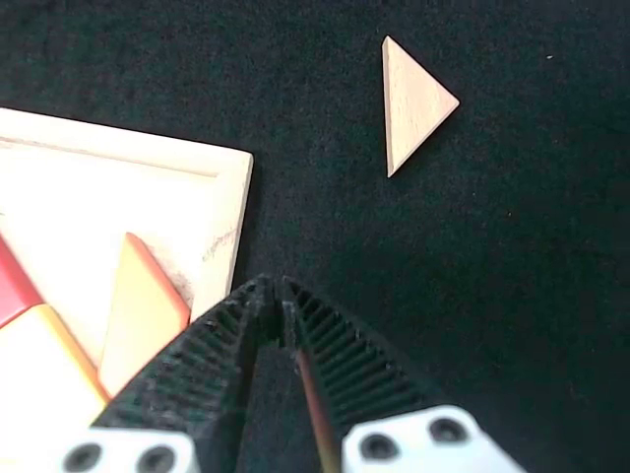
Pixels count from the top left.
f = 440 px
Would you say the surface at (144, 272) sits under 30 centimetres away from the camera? Yes
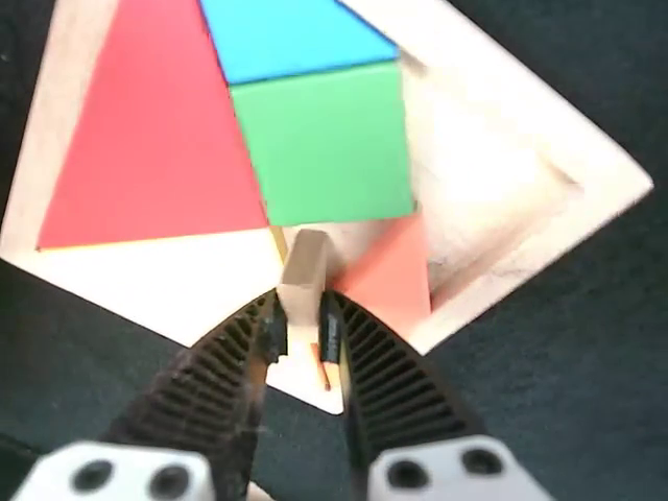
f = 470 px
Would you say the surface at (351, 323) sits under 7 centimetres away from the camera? No
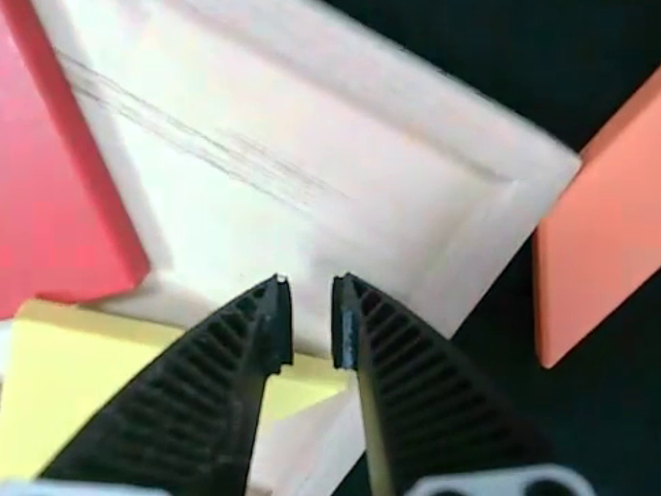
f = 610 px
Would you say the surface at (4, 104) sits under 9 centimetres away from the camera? No
